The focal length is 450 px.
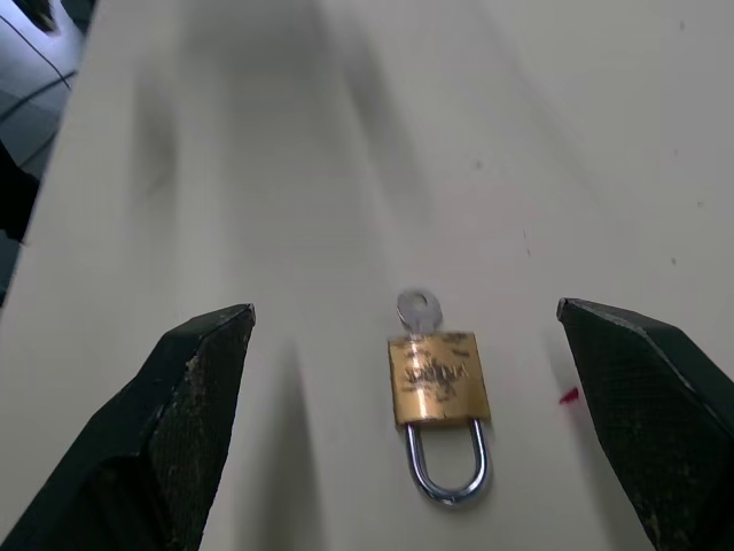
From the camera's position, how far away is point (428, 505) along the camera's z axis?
11.1 centimetres

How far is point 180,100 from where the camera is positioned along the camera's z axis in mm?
200

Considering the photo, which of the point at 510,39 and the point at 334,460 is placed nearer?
the point at 334,460

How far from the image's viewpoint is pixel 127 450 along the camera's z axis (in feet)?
0.185

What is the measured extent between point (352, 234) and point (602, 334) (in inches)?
3.57

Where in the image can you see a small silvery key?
(419, 310)

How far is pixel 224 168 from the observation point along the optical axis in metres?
0.176

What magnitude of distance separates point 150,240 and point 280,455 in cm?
9.0

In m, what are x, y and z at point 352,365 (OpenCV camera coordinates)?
(-0.003, 0.027, 0.131)

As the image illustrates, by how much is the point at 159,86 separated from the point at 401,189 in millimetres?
127

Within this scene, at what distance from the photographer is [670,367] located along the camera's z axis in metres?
0.066

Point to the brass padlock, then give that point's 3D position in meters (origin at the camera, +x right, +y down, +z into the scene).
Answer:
[437,378], at (0.020, 0.028, 0.120)

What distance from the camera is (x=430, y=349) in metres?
0.123

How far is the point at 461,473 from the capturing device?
0.114 metres

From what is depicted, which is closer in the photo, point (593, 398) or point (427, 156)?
point (593, 398)

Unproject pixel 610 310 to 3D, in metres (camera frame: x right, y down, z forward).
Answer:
(0.049, 0.007, 0.089)

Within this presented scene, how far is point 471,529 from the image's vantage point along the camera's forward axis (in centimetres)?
10.7
